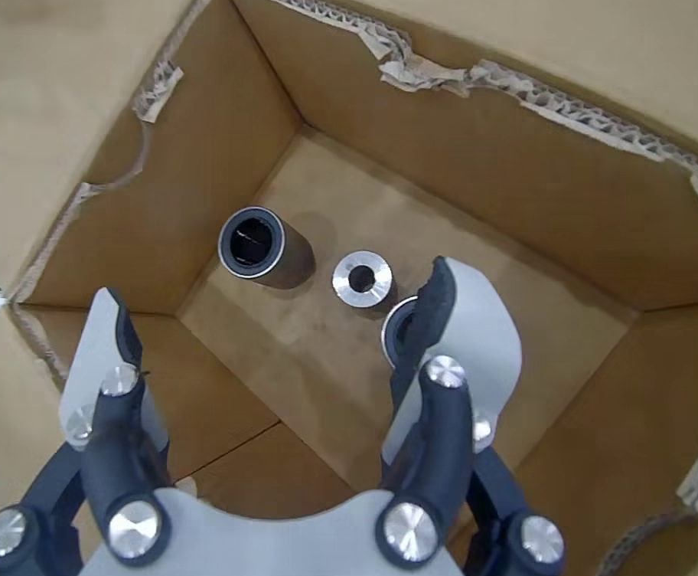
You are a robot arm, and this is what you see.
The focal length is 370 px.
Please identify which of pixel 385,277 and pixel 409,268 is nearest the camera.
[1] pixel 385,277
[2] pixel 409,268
[1] pixel 385,277
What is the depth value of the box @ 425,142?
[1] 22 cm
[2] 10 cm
[1] 22 cm
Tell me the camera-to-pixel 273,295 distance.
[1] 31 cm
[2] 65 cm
[1] 31 cm
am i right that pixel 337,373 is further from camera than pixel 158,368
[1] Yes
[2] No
[1] Yes
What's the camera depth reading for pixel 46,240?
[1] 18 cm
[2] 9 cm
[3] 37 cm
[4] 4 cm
[1] 18 cm
